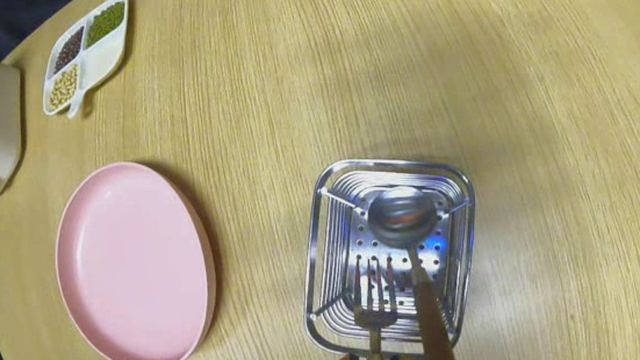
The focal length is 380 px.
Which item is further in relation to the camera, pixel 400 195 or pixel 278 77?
pixel 278 77

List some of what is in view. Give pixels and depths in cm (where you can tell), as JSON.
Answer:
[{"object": "wire cutlery holder", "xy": [331, 240]}, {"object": "table", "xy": [553, 126], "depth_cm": 24.4}, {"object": "fork", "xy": [373, 300], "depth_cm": 25.3}]

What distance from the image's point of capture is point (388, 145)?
0.278 m

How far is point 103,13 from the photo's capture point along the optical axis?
1.369 ft

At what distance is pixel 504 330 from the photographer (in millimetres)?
228

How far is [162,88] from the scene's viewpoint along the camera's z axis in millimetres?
360

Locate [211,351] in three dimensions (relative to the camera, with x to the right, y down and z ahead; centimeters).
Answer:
(-10.0, 16.7, 29.3)

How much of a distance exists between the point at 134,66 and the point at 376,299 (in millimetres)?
378

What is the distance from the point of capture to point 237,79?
33.2 centimetres

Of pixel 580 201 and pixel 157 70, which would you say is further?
pixel 157 70

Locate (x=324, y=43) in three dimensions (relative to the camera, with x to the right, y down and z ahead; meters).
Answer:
(0.000, -0.136, 0.313)

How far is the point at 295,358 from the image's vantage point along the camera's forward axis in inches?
10.60

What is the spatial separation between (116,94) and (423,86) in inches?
12.98

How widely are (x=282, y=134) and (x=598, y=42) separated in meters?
0.288

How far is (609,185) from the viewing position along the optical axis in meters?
0.223

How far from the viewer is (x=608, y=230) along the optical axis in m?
0.217

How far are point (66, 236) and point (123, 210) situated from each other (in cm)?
8.2

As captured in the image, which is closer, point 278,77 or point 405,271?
point 405,271
